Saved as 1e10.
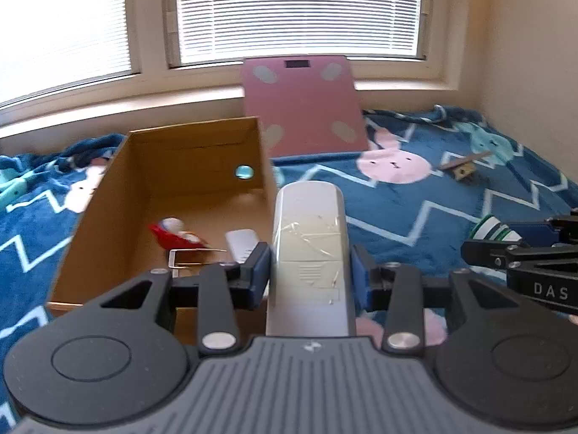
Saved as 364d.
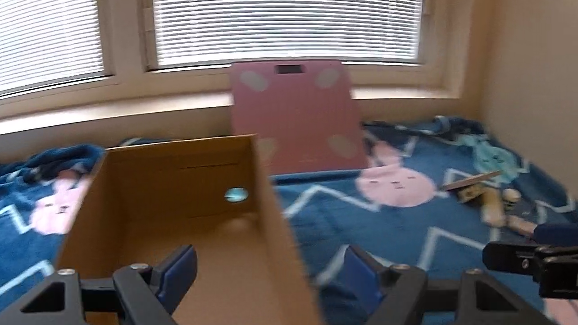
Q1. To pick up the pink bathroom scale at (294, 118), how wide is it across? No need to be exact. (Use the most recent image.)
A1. Roughly 10 inches.

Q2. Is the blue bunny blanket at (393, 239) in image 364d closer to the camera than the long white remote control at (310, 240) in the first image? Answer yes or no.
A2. No.

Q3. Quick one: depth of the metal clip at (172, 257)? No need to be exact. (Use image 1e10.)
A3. Roughly 14 inches.

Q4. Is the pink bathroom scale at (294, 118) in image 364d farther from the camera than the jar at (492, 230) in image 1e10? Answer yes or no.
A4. Yes.

